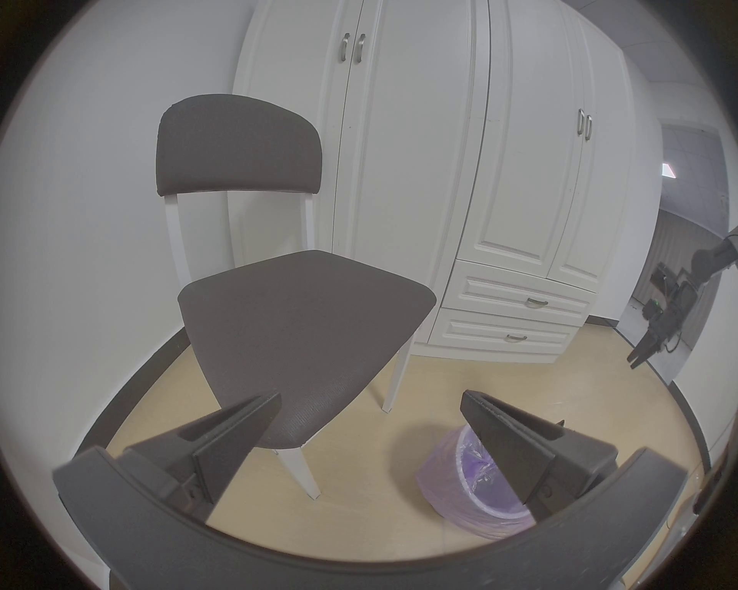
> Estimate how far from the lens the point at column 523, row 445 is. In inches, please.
1.7 inches
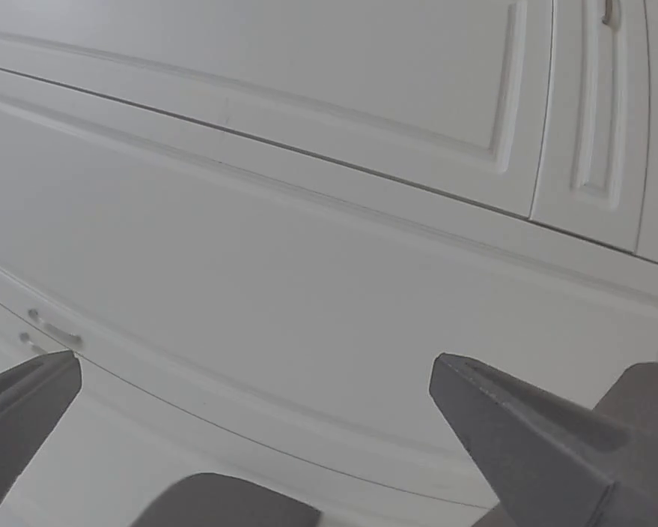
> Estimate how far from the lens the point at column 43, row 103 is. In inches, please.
20.0 inches
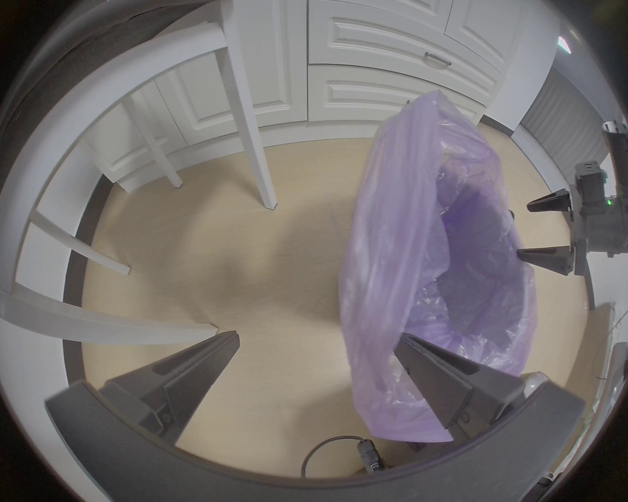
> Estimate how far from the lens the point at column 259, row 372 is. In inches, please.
11.1 inches
